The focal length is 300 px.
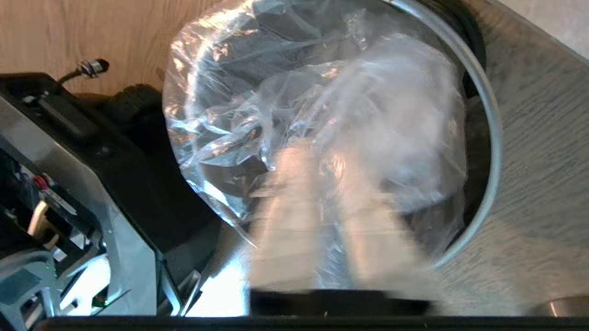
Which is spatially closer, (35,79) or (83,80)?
(35,79)

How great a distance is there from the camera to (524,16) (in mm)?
366

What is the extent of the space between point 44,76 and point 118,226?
0.293 metres

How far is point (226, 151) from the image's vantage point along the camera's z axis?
13.4 cm

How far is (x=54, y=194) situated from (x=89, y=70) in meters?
0.220

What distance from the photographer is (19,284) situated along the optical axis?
1.423 ft

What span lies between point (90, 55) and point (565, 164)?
93.4 centimetres

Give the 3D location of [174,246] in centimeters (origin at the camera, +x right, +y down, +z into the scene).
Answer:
(-19.7, 13.0, 47.9)

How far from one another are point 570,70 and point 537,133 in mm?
85

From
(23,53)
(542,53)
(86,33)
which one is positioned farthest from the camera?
(23,53)

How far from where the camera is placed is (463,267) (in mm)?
536

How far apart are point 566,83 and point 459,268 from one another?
340 millimetres

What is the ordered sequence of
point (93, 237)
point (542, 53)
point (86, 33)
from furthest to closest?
point (86, 33), point (93, 237), point (542, 53)

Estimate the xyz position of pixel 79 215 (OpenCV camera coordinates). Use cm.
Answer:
(-36.3, 8.2, 49.5)

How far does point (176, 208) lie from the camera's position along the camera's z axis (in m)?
0.500

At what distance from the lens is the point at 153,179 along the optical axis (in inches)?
18.52

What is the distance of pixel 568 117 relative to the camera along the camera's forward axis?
0.388 meters

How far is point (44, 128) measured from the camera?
0.417 meters

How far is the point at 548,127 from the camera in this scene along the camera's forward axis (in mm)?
401

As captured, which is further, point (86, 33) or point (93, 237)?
point (86, 33)

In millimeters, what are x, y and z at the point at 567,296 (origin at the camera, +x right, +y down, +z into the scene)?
(449, 216, 488)

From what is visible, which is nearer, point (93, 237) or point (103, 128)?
point (103, 128)

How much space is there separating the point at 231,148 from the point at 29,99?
498 millimetres
